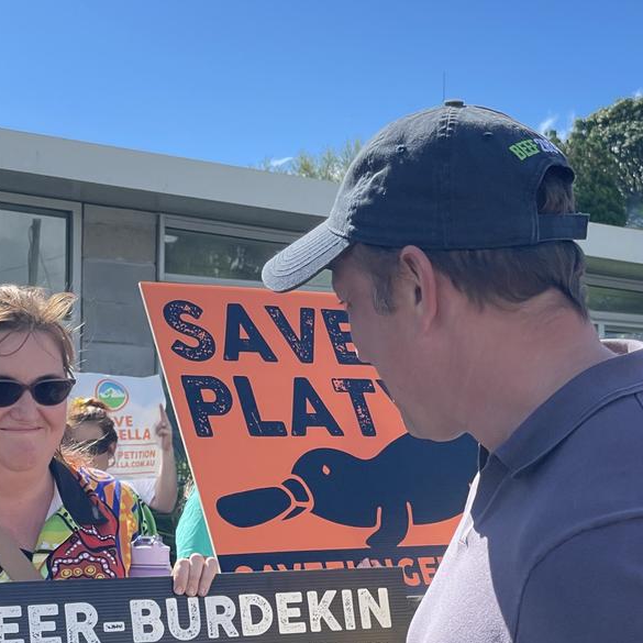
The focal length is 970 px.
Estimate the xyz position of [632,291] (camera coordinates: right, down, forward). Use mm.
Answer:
(3314, -315, 10211)

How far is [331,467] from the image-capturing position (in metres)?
2.37

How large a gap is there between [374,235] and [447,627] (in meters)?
0.44

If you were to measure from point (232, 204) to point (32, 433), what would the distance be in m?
4.76

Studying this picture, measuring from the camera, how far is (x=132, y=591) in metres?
1.71

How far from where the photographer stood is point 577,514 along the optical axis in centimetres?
91

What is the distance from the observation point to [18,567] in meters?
2.04

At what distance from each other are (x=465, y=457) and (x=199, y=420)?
72cm

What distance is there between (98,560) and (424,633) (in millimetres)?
1210

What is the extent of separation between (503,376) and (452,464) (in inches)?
56.0

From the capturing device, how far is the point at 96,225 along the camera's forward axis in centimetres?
668

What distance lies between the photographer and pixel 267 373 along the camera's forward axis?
93.7 inches

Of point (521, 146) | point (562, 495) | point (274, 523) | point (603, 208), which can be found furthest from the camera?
point (603, 208)

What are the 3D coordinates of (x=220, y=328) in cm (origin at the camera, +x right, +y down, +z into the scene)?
(-24, 2, 236)

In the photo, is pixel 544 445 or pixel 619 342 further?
pixel 619 342

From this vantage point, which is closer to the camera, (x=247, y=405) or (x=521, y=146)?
(x=521, y=146)

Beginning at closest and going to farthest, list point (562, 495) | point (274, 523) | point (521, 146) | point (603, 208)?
point (562, 495) → point (521, 146) → point (274, 523) → point (603, 208)

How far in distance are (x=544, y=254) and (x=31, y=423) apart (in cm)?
145

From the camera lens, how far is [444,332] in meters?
1.12

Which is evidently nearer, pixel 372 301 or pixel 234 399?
pixel 372 301

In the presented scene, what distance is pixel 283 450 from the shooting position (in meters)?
2.35

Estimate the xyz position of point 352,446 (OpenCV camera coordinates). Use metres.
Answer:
(0.08, 0.31, 2.41)

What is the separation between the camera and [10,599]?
1641 millimetres
